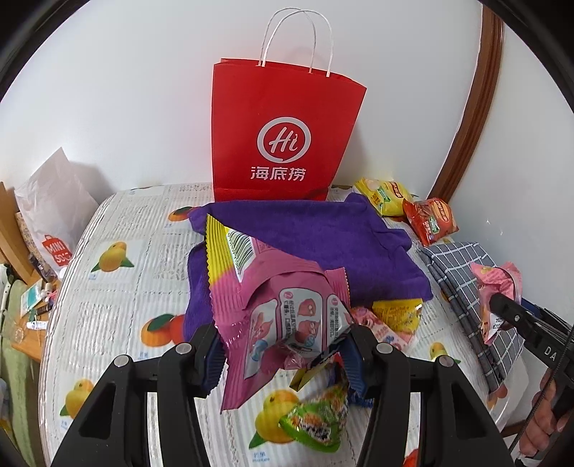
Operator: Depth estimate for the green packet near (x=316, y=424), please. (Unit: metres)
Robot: About 0.155m.
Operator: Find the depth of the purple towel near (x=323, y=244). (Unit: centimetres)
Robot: About 37.4cm.
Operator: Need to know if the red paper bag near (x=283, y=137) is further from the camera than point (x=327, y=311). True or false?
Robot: True.
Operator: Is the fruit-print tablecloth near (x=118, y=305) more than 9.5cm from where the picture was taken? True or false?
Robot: True.
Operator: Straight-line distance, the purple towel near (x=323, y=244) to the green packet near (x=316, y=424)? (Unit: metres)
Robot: About 0.280m.
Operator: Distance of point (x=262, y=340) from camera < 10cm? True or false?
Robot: True.
